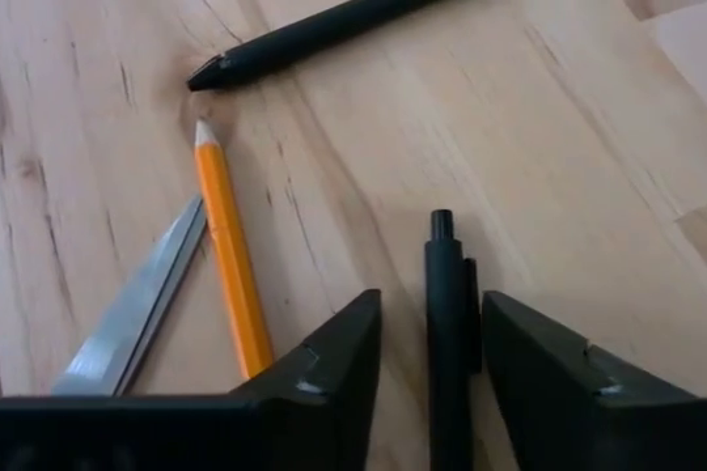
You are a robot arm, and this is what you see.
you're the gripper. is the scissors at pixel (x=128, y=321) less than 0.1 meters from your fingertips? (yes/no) yes
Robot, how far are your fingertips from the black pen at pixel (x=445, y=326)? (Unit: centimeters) 0.7
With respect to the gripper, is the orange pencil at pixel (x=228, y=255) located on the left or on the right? left
